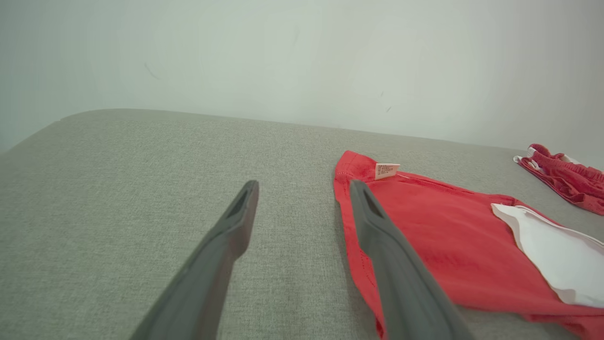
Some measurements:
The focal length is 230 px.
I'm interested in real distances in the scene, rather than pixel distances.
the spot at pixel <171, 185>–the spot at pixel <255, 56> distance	36.1 centimeters
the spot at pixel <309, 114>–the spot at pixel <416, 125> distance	29.1 centimeters
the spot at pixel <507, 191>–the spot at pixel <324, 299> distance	32.9 centimeters
